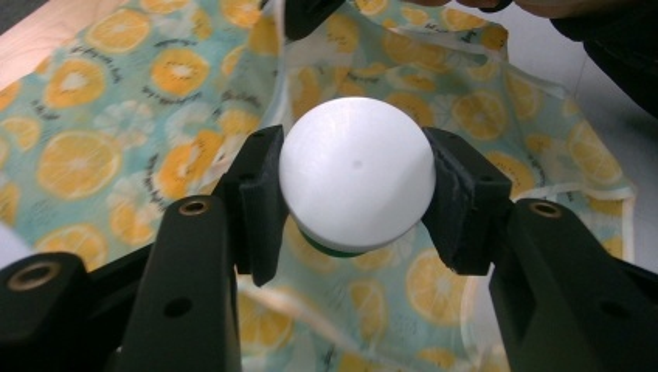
### What would you say the width of the white round-bottomed bottle is?
[a] 8.5 cm [b] 3.9 cm
b

### Of the white round-bottomed bottle and the bag, which lies nearer to the camera?
[a] the bag [b] the white round-bottomed bottle
b

